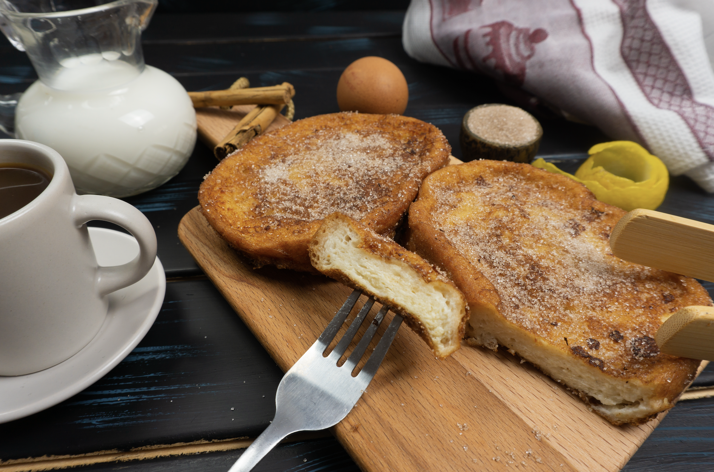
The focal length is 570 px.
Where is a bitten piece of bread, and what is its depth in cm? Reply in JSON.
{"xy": [393, 280], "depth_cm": 22.1}
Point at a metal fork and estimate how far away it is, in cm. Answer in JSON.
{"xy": [323, 381], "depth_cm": 20.8}
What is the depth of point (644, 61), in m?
0.352
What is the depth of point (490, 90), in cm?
40.8
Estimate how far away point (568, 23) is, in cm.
37.2
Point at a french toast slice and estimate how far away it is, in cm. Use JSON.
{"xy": [318, 181], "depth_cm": 26.7}
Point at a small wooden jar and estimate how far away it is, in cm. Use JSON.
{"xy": [500, 133], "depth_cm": 31.4}
